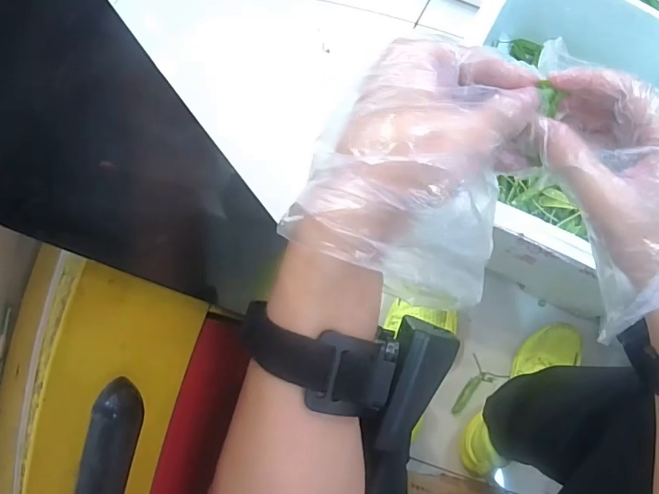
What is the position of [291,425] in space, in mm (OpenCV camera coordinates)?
(-18, 78, 198)

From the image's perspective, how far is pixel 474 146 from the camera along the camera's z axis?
0.187 m

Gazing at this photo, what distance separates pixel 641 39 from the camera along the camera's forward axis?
0.605 meters

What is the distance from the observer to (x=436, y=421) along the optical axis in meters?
0.717

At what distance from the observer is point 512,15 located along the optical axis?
767mm

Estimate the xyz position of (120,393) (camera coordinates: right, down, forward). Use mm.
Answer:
(-79, 50, 157)

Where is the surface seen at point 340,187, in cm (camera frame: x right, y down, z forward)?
(0.4, -2.3, 18.1)

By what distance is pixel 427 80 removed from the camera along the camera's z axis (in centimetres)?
19.2

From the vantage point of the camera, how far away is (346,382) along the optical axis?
20.1 centimetres

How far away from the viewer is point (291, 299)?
0.196 m

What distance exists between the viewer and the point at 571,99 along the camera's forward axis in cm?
21.6

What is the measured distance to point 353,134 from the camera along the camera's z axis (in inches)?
7.50
